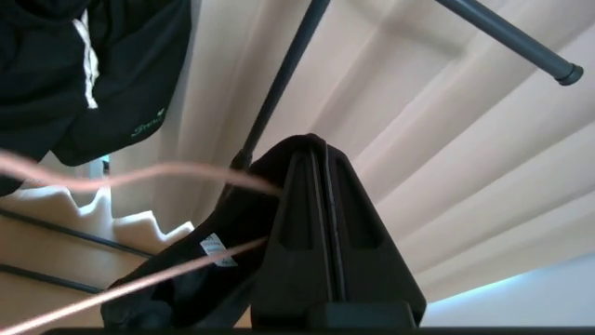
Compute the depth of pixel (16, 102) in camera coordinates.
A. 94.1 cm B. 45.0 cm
B
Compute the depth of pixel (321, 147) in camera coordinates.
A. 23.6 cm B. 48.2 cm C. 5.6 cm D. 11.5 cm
D
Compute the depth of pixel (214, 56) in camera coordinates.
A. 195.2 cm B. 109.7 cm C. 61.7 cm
C
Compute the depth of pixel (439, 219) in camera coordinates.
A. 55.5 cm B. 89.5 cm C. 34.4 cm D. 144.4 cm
B
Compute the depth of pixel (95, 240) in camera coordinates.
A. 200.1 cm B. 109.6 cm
B
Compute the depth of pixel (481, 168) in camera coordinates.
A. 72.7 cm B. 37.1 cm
A
